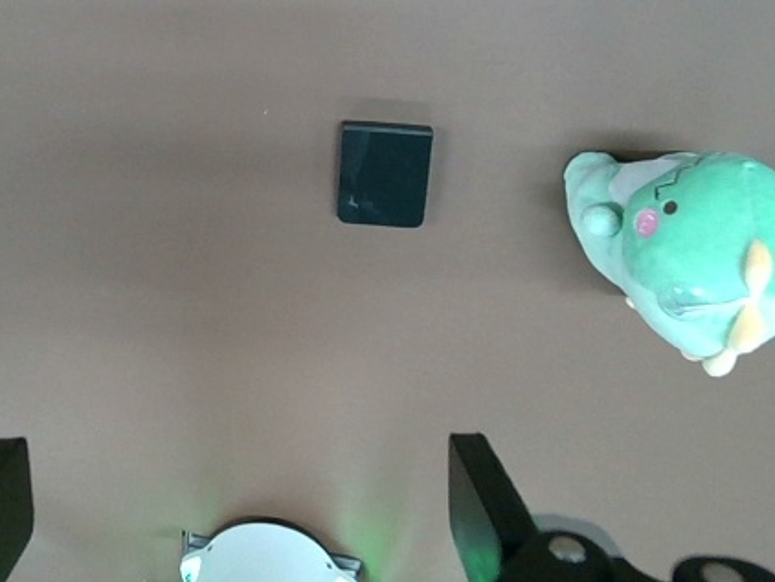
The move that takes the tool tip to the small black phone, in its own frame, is 0.095 m right, 0.027 m up and 0.415 m forward.
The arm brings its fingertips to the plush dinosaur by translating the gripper 0.244 m right, 0.002 m up and 0.234 m forward.
